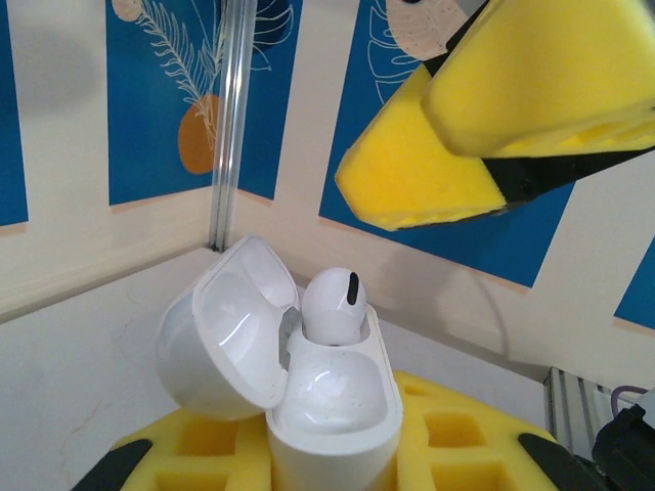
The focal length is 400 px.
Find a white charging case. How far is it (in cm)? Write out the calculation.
Pixel: (331, 403)
Endpoints: (195, 285), (392, 457)
Apparent size = √((392 - 195)² + (457 - 285)²) = 262 px
Physical size ≈ 3.8 cm
Distance from the camera = focal length · physical size / apparent size = 400 · 3.8 / 262 = 5.8 cm
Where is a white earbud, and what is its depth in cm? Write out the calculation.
Pixel: (335, 296)
Endpoints: (302, 306), (365, 306)
Apparent size = 365 - 302 = 63 px
Physical size ≈ 1.4 cm
Distance from the camera = focal length · physical size / apparent size = 400 · 1.4 / 63 = 8.9 cm
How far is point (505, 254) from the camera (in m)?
0.68
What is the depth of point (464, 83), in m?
0.07
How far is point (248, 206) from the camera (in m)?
0.89
